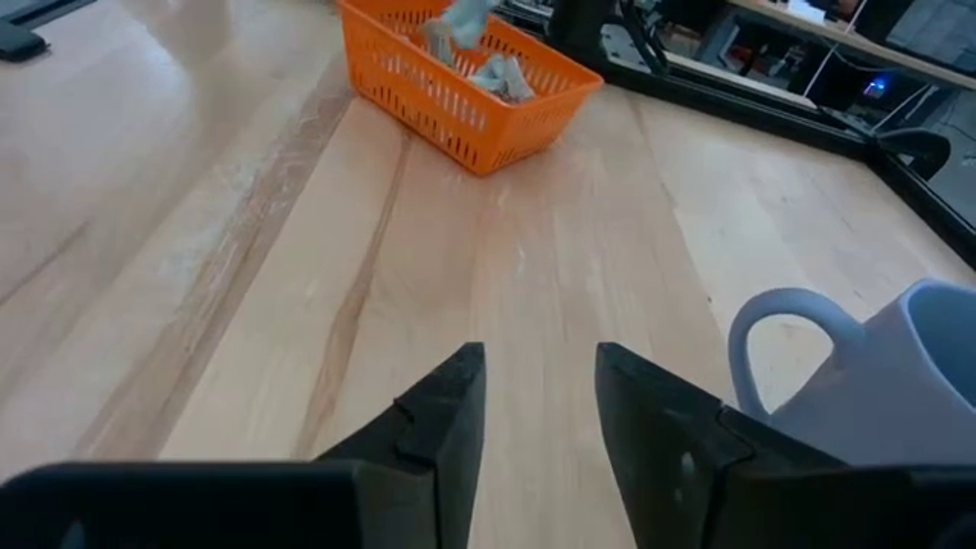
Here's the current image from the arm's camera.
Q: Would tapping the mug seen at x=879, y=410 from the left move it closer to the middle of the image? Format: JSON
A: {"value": "no"}
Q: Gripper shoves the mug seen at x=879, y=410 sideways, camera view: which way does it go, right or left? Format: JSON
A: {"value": "right"}
